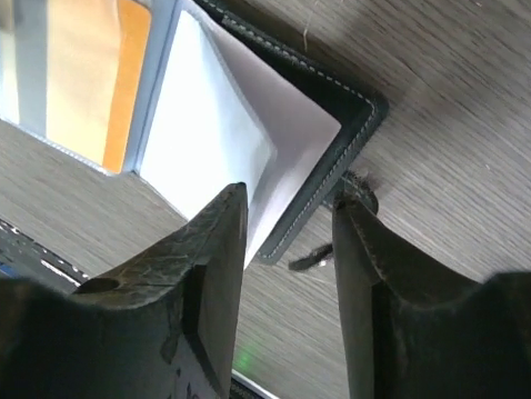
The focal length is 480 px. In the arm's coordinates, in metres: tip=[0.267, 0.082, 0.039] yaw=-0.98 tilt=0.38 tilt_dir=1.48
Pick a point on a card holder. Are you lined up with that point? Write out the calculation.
Card holder: pixel (350, 101)
Where the gripper would land: (305, 159)
Offset right in the image ≈ 0.012 m
Offset up in the image ≈ 0.022 m
Image right, in the arm's axes = (cos(yaw), sin(yaw)) = (cos(-0.98), sin(-0.98)) = (0.557, -0.830)
Image up, in the arm's axes = (-sin(yaw), cos(yaw)) = (0.830, 0.557)
Move = offset right * image right + offset up * image up = 0.012 * (0.557, -0.830) + 0.022 * (0.830, 0.557) = (0.025, 0.002) m
Goal = tip + move = (0.267, 0.082) + (0.025, 0.002) = (0.292, 0.084) m
Length of the move = sqrt(0.025^2 + 0.002^2) = 0.025 m
Lined up (within 0.02 m)? 0.025 >= 0.02, so no
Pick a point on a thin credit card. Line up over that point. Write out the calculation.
Thin credit card: pixel (72, 27)
Where the gripper would land: (305, 159)
Offset right in the image ≈ -0.080 m
Offset up in the image ≈ 0.039 m
Image right, in the arm's axes = (cos(yaw), sin(yaw)) = (cos(-0.98), sin(-0.98)) = (0.557, -0.830)
Image up, in the arm's axes = (-sin(yaw), cos(yaw)) = (0.830, 0.557)
Move = offset right * image right + offset up * image up = -0.080 * (0.557, -0.830) + 0.039 * (0.830, 0.557) = (-0.012, 0.088) m
Goal = tip + move = (0.267, 0.082) + (-0.012, 0.088) = (0.255, 0.170) m
Length of the move = sqrt((-0.012)^2 + 0.088^2) = 0.089 m
Lined up before the move (within 0.02 m)? 0.089 >= 0.02, so no
